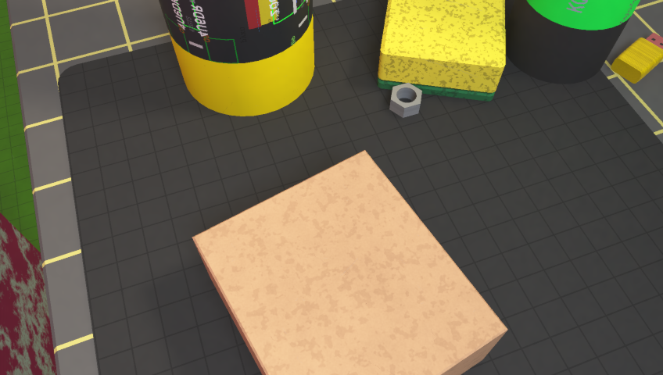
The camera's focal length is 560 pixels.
In the actual world, the box @ (346, 282) is how far from the nut @ (406, 93) in cm? 13.8 cm
In the actual world, the USB stick @ (639, 58) is how far from the surface at (221, 305) in cm? 26.5 cm
In the actual world, the surface at (77, 127) is how far from the surface at (249, 293) in cm? 15.9 cm
In the actual world, the surface at (295, 8) is how far from the surface at (72, 71) in cm? 14.7 cm
In the actual world, the surface at (249, 194) is how far from the surface at (333, 184) in cm? 6.3 cm
Estimate how far from the lens the nut @ (406, 93) is. In cm, please. 31.1 cm
Along the viewing direction, how far away is the surface at (295, 8) in cm? 26.4 cm
